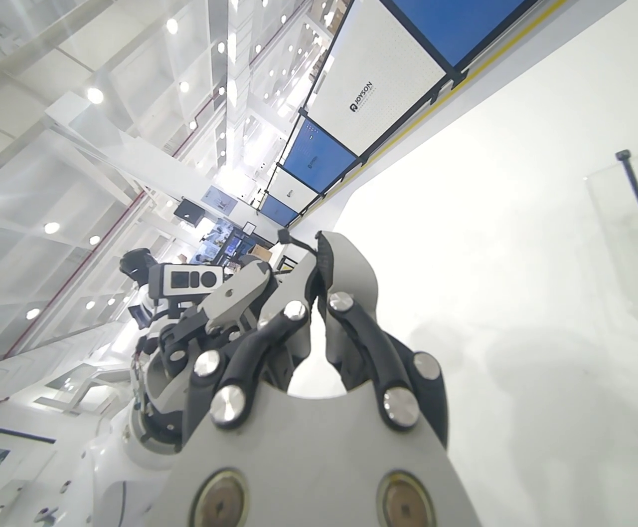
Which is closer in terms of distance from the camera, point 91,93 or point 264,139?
point 91,93

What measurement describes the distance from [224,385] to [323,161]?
11.544ft

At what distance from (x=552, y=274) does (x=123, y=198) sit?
6.810 m

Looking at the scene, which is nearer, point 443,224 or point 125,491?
point 125,491

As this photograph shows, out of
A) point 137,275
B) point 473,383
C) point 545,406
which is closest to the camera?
point 545,406

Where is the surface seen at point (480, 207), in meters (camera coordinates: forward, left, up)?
(0.250, -0.172, 0.047)

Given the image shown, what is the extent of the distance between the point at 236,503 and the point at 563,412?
0.564 feet

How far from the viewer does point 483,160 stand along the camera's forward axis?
0.284 m

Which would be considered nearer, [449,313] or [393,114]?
[449,313]

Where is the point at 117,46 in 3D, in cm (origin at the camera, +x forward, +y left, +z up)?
(346.6, 328.1, 322.0)

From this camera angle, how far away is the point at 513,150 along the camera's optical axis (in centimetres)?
25.1

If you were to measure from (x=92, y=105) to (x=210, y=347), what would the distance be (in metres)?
5.260

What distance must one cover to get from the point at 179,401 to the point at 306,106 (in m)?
3.129

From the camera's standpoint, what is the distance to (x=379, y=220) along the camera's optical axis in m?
0.444

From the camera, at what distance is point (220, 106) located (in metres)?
5.505

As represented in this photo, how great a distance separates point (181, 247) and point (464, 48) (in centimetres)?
609.9

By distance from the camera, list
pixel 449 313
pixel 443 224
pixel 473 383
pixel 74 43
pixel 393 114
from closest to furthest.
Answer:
pixel 473 383 → pixel 449 313 → pixel 443 224 → pixel 393 114 → pixel 74 43

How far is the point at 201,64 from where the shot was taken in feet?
15.223

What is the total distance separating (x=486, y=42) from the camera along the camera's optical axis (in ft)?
5.466

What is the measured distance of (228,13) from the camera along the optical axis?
14.170ft

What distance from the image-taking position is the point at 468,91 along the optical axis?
1665mm

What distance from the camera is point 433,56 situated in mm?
1848

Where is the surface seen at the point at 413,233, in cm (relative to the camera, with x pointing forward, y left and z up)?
(32.7, -13.0, 2.5)
